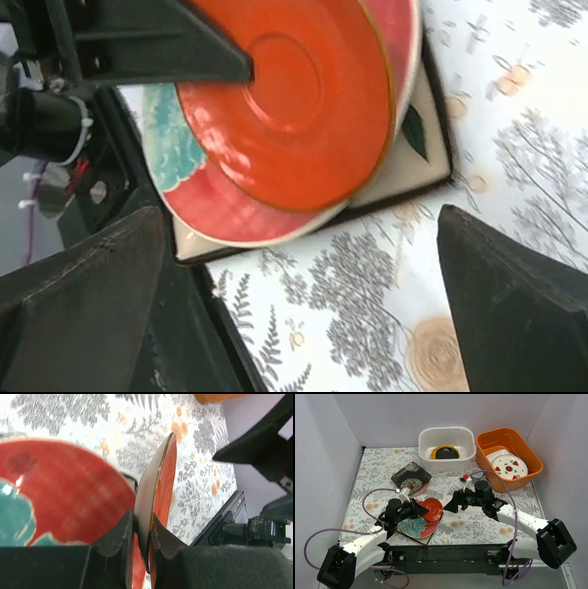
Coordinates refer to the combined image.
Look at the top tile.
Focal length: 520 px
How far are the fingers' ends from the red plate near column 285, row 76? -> 4 inches in a straight line.
